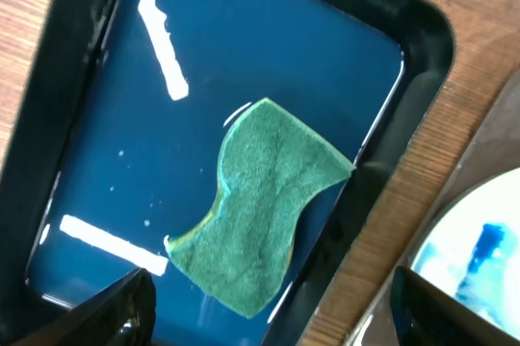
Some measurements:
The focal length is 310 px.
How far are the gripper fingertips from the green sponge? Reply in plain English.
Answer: Right now, the green sponge is 3.2 inches from the gripper tips.
